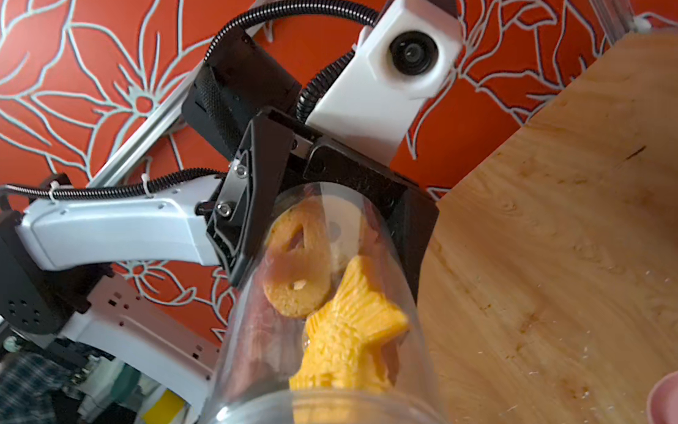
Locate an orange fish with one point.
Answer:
(351, 334)

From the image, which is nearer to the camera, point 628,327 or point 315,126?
point 315,126

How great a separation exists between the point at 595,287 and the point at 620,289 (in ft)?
0.077

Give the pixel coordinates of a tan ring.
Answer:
[300,270]

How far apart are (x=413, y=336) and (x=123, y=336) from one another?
1.393 feet

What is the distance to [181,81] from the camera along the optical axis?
0.659m

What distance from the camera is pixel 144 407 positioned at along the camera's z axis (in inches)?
35.13

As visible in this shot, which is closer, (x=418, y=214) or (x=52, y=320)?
(x=418, y=214)

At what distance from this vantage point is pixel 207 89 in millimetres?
263

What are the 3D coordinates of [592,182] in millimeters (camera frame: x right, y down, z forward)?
(323, -35, 537)

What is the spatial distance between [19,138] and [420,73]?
731 mm

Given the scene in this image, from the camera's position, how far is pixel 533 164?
63.8 cm

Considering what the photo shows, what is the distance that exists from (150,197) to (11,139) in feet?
1.555

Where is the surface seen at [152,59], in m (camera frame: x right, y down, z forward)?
(-0.296, -0.223, 0.644)

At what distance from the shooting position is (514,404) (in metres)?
0.408

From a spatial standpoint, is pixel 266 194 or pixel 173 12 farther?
pixel 173 12

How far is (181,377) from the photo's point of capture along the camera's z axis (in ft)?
1.513

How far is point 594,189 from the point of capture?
525 mm

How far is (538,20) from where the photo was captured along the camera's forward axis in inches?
28.37
